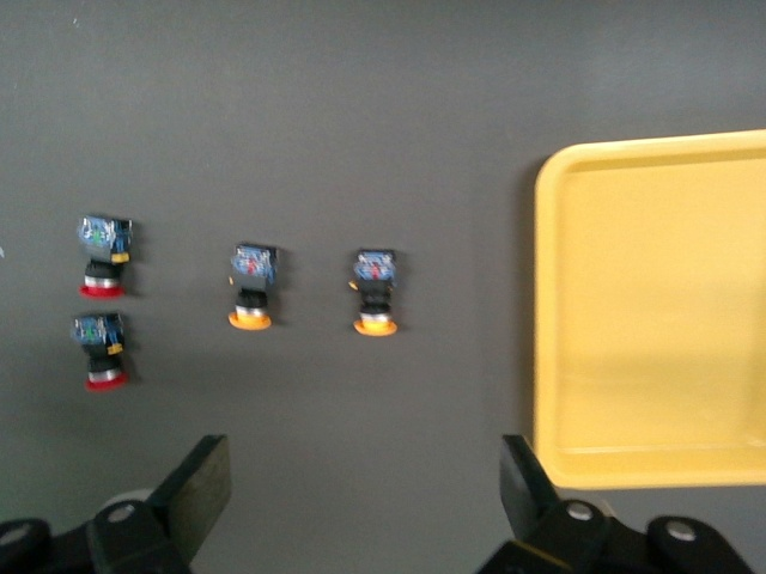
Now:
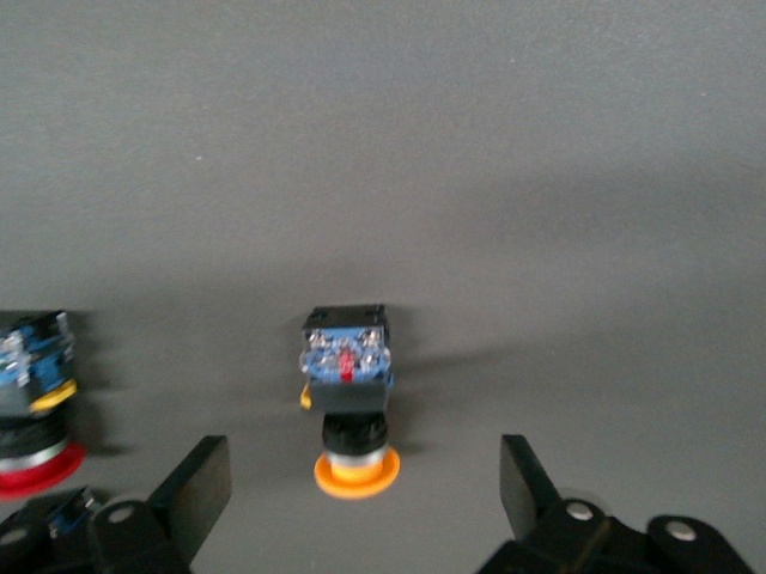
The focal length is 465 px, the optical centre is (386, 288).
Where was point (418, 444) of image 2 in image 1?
[284, 321]
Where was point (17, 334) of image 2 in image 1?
[113, 223]
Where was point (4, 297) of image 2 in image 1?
[107, 208]
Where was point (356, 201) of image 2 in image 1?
[271, 197]
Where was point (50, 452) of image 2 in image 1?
[111, 283]
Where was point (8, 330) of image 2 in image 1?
[110, 220]
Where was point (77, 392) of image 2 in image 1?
[129, 260]
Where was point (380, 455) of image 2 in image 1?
[259, 313]
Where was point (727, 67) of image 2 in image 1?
[435, 172]
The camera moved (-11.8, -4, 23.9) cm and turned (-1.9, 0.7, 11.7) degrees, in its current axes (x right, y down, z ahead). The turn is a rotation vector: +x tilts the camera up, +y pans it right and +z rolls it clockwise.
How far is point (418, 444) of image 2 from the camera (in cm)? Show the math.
Match in image 1: (284, 321)
Lens distortion: small
With the camera's turn undone = (284, 321) rotated by (1.9, -0.7, -11.7) degrees = (286, 326)
Shift in x = 286 − 418 = -132 px
Pixels from centre = 286 − 386 = -100 px
Depth = (focal length × move right − pixels from centre × move ahead) ÷ shift = (465 × (-11.8) − (-100) × 23.9) ÷ (-132) = (-5487 − (-2390)) ÷ (-132) = -3097 ÷ (-132) = 23.5 cm
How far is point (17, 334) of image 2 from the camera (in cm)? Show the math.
Match in image 1: (113, 223)
Lens distortion: small
With the camera's turn undone = (113, 223) rotated by (1.9, -0.7, -11.7) degrees = (95, 265)
Shift in x = 95 − 17 = 78 px
Pixels from centre = 95 − 386 = -291 px
Depth = (focal length × move right − pixels from centre × move ahead) ÷ shift = (465 × (-11.8) − (-291) × 23.9) ÷ 78 = (-5487 − (-6954.9)) ÷ 78 = 1467.9 ÷ 78 = 18.8 cm
